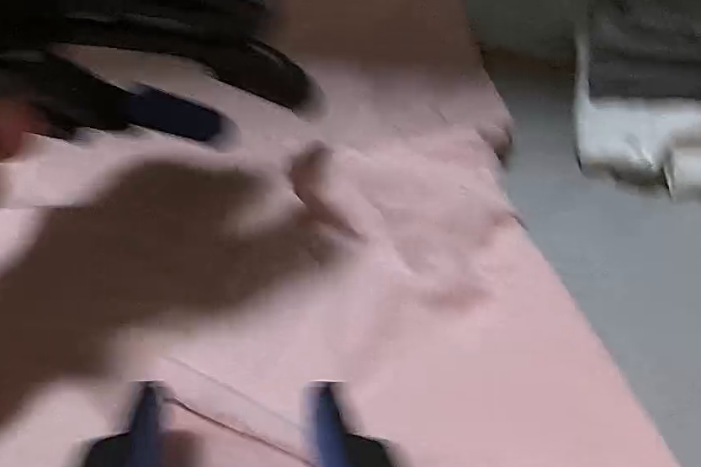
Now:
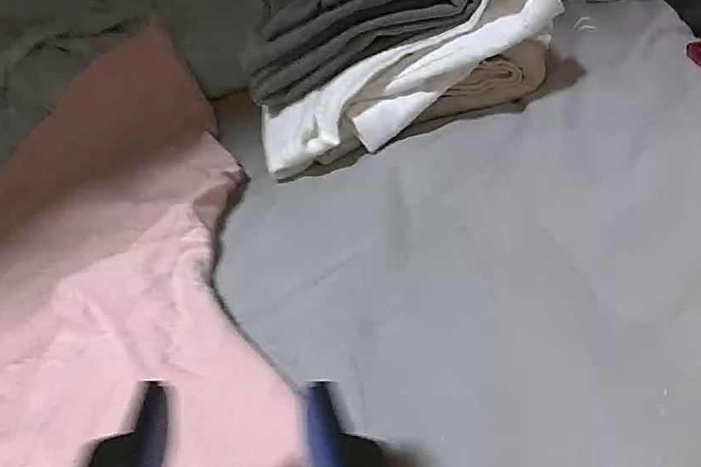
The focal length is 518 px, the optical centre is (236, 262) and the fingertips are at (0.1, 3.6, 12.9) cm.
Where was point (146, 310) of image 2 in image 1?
[434, 227]
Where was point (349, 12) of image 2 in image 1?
out of view
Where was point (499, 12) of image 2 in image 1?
out of view
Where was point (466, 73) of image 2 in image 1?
out of view
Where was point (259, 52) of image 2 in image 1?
[612, 37]
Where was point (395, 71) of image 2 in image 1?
out of view
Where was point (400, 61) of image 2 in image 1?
out of view
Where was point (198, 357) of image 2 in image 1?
[514, 309]
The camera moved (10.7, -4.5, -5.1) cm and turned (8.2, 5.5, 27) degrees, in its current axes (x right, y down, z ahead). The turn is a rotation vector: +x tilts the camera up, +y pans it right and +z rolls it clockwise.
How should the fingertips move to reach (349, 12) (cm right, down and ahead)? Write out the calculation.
Same point in image 1: out of view, so can't triangulate
Depth ≈ 27.0 cm
Right of the camera ≈ 6.6 cm
Down from the camera ≈ -14.5 cm
Offset = (right, down, depth) - fingertips = (6.6, -14.5, 27.0) - (0.1, 3.6, 12.9) = (6.5, -18.1, 14.1) cm
Between the fingers? no
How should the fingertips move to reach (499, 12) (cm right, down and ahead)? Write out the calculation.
Same point in image 1: out of view, so can't triangulate
Depth ≈ 23.3 cm
Right of the camera ≈ 14.4 cm
Down from the camera ≈ -13.8 cm
Offset = (right, down, depth) - fingertips = (14.4, -13.8, 23.3) - (0.1, 3.6, 12.9) = (14.3, -17.4, 10.4) cm
Between the fingers? no
